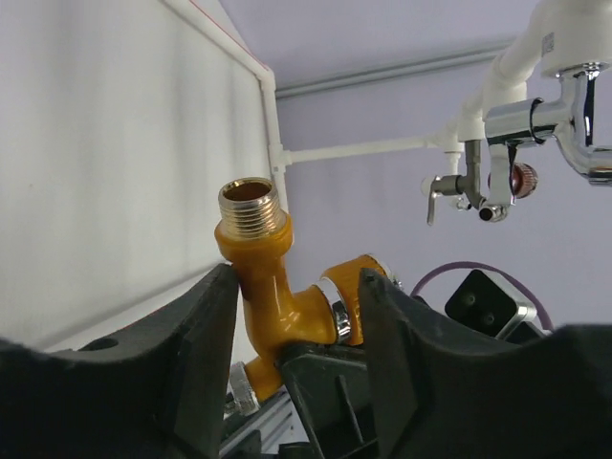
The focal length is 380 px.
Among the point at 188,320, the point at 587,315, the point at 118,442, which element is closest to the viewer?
the point at 118,442

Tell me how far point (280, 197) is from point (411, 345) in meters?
0.790

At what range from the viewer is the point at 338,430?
7.46 inches

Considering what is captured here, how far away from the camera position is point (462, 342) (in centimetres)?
7.5

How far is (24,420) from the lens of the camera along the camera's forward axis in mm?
41

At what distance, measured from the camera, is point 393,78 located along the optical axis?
894 mm

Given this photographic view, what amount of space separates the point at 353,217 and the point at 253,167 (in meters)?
0.258

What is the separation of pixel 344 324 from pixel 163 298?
311 millimetres

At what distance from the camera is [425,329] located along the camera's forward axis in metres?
0.085

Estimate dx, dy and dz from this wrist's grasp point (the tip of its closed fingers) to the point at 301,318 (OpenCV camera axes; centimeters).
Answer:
(0.1, 1.9, 0.9)

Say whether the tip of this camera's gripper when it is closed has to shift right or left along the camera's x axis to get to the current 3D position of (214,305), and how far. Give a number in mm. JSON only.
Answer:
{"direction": "left", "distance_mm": 24}

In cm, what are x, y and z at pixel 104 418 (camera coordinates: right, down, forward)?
(-3.1, 2.8, 5.6)

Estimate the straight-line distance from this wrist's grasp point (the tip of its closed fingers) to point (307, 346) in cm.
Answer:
3.3

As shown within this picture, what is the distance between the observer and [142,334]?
0.268ft

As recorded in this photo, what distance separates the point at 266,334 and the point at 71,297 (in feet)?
0.762

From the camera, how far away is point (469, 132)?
49.8cm

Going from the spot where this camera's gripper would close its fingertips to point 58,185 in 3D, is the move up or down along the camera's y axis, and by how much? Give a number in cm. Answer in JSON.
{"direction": "up", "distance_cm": 5.5}

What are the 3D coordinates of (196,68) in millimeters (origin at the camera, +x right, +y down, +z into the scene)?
(-166, -245, 559)

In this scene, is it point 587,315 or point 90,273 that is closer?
point 90,273

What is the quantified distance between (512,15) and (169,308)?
896 millimetres

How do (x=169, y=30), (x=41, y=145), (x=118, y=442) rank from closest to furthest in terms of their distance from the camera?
(x=118, y=442)
(x=41, y=145)
(x=169, y=30)

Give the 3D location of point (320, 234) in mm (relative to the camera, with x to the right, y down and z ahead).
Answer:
(32, 7, 879)

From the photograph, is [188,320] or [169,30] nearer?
[188,320]

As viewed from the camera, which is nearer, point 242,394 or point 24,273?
point 242,394

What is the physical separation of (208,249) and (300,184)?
0.416 m

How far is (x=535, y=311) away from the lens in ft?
0.731

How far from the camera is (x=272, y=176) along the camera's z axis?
0.867 meters
